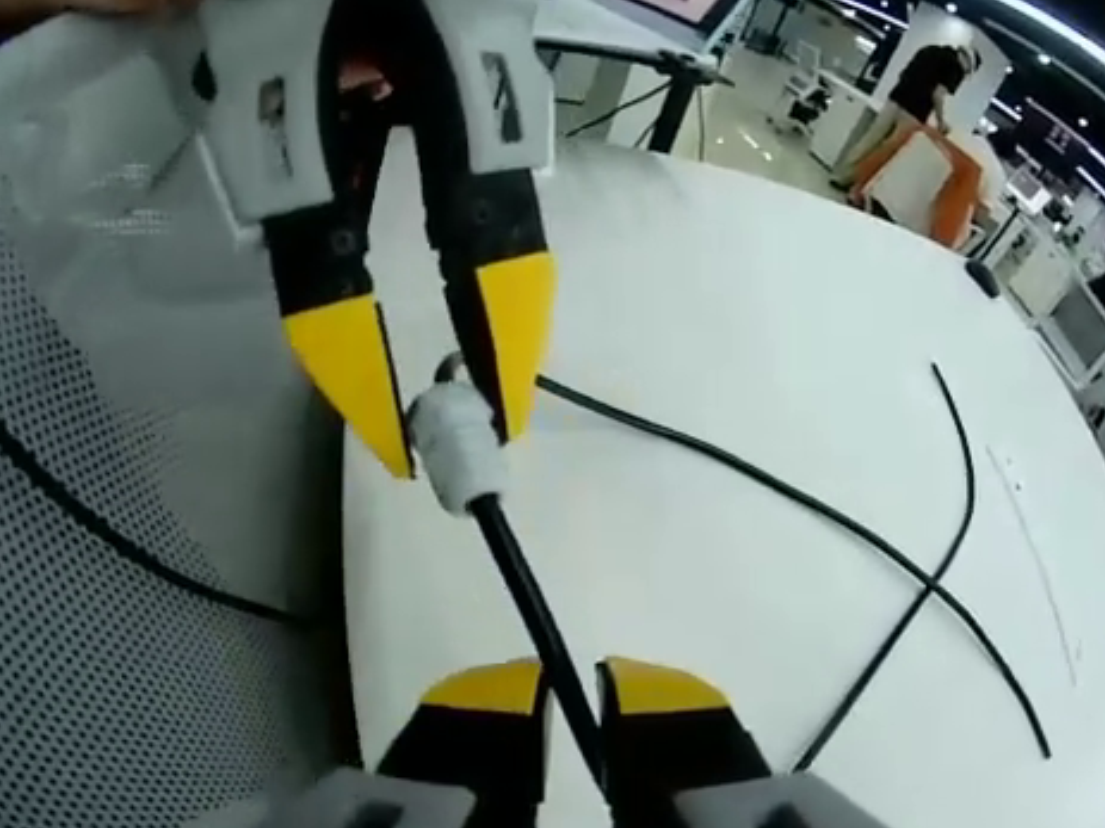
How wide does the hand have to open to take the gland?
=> 21 millimeters
